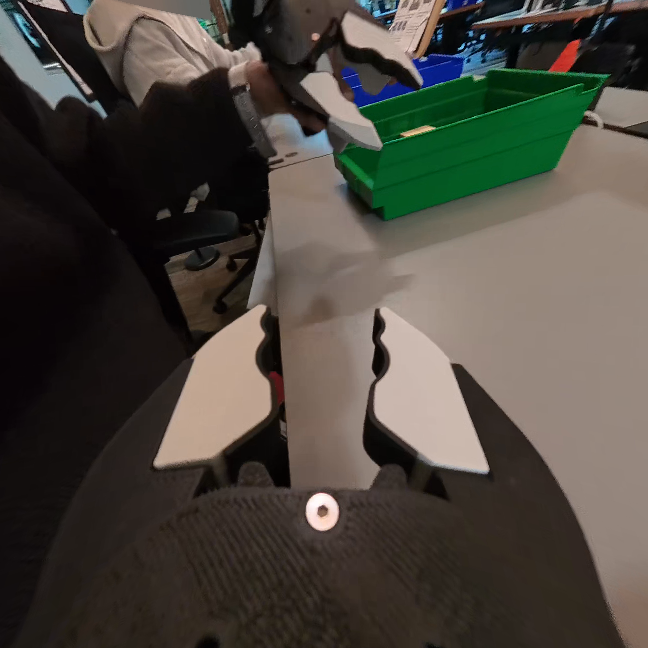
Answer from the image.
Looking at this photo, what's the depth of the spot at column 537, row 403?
About 0.191 m from the camera.

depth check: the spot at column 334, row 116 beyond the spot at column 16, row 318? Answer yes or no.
yes

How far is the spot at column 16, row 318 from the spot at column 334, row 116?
Roughly 0.287 m in a straight line.

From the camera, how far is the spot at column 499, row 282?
Somewhere near 0.274 m.

